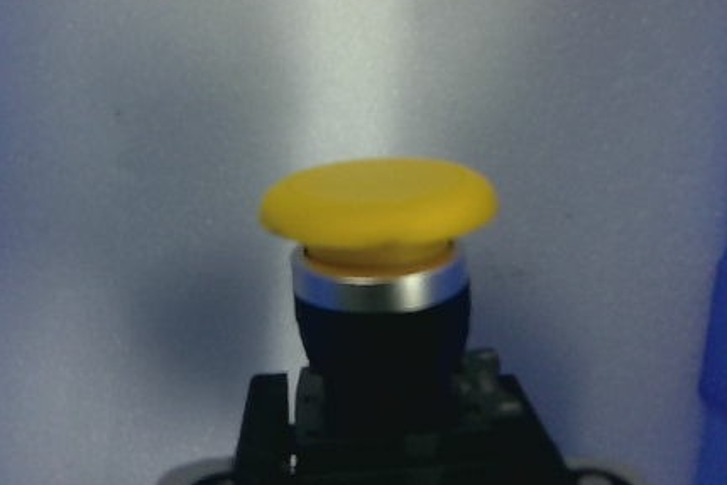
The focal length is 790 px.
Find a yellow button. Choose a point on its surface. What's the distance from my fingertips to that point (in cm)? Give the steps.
Where the fingertips would meet: pixel (384, 423), depth ≈ 16.0 cm
Yellow button: pixel (388, 212), depth ≈ 13.4 cm
Ahead = object depth − fingertip depth = 13.4 − 16.0 = -2.6 cm
Right of the fingertips ≈ -0.1 cm
Down from the fingertips ≈ -4.5 cm
Total distance = √(ahead² + right² + down²) = √((-2.6)² + (-0.1)² + (-4.5)²) = 5.2 cm
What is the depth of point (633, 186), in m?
0.180
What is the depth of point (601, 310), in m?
0.183
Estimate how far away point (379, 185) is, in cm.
14.6
